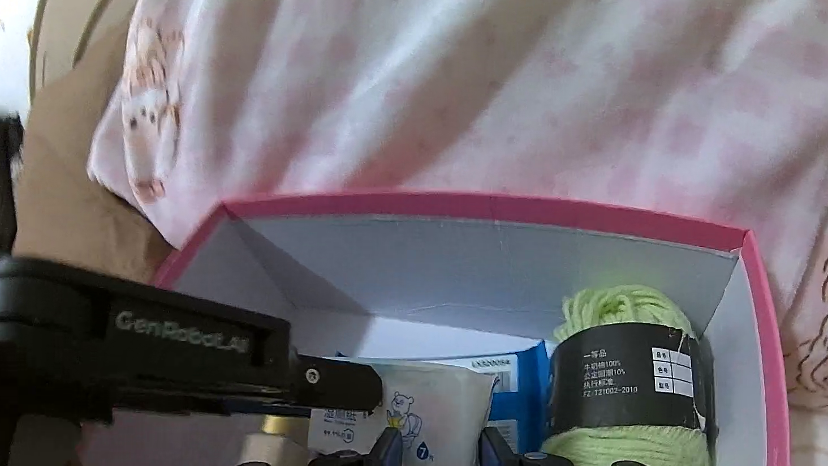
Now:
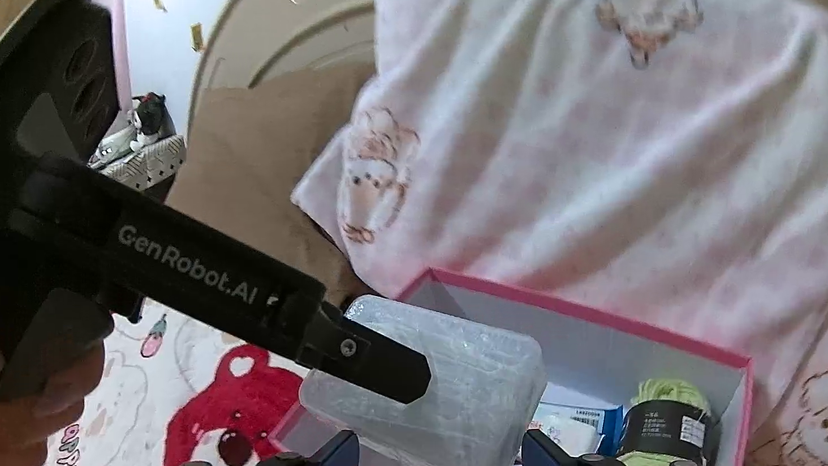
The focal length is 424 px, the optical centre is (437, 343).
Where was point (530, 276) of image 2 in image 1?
[357, 171]
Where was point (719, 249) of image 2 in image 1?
[654, 64]
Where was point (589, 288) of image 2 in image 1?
[452, 167]
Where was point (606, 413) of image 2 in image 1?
[520, 358]
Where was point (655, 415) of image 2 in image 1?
[601, 354]
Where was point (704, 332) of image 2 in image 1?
[659, 199]
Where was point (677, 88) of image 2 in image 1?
out of view
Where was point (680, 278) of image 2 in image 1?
[596, 121]
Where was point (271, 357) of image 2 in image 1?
hidden
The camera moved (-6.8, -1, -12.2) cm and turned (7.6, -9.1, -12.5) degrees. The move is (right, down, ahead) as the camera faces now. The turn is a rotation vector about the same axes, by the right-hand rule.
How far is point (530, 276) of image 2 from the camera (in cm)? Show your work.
Match in image 1: (357, 171)
Lens distortion: too large to triangulate
Depth by eye ≈ 34.6 cm
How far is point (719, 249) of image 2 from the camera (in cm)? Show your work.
Match in image 1: (654, 64)
Lens distortion: too large to triangulate
Depth by eye ≈ 25.0 cm
